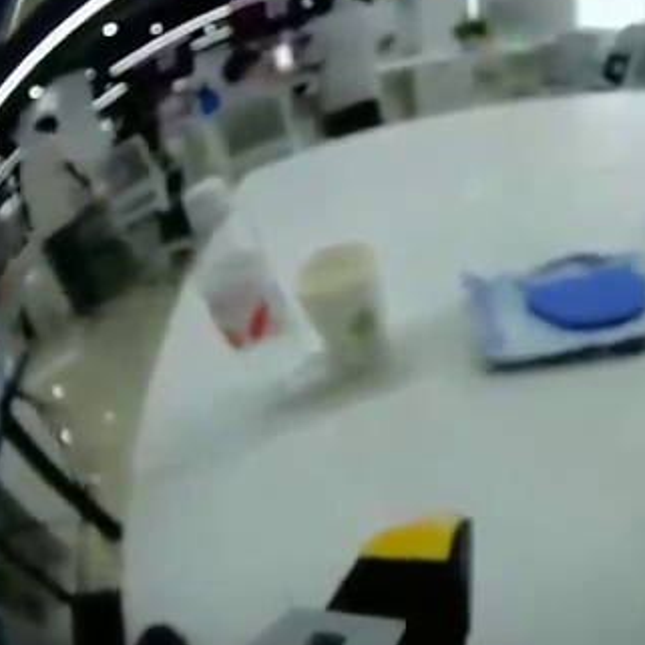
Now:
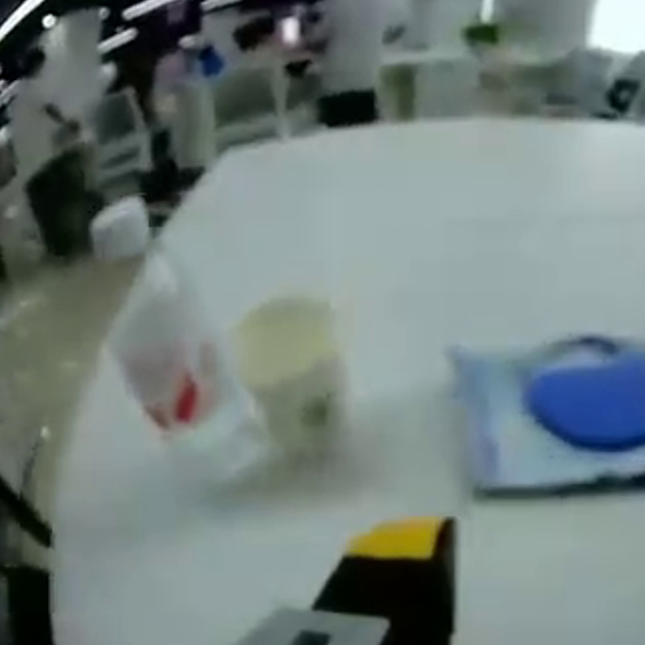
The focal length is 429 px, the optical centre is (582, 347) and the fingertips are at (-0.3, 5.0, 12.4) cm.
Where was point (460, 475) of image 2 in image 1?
[476, 363]
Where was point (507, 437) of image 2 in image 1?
[511, 328]
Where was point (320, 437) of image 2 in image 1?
[367, 348]
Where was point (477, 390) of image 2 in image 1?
[486, 300]
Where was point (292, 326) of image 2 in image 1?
[341, 260]
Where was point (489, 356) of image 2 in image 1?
[495, 278]
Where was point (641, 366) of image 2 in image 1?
[620, 271]
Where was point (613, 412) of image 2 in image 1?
[597, 304]
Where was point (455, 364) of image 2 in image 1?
[467, 284]
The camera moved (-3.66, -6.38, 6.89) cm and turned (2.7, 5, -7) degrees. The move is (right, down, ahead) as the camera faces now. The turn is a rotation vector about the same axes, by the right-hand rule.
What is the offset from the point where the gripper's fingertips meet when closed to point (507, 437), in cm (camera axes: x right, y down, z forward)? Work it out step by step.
Match in image 1: (511, 328)
Lens distortion: small
With the camera's turn undone = (511, 328) rotated by (-2.7, -5, 7) degrees = (474, 337)
Shift in y = 337 − 437 = -100 px
Pixels from centre = 337 − 347 = -10 px
Depth = (focal length × move down − pixels from centre × move ahead) ÷ shift = (429 × (-6.38) − (-10) × 6.89) ÷ (-100) = (-2737.02 − (-68.9)) ÷ (-100) = -2668.12 ÷ (-100) = 26.7 cm
Right of the camera ≈ -4.8 cm
Down from the camera ≈ 5.7 cm
Offset = (right, down, depth) − fingertips = (-4.8, 5.7, 26.7) − (-0.3, 5.0, 12.4) = (-4.5, 0.7, 14.3) cm
Between the fingers? no
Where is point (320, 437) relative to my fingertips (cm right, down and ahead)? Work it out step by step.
Match in image 1: (367, 348)
Lens distortion: too large to triangulate
Estimated depth ≈ 20.8 cm
Right of the camera ≈ -15.0 cm
Down from the camera ≈ 5.1 cm
Offset = (right, down, depth) − fingertips = (-15.0, 5.1, 20.8) − (-0.3, 5.0, 12.4) = (-14.7, 0.1, 8.4) cm
Between the fingers? no
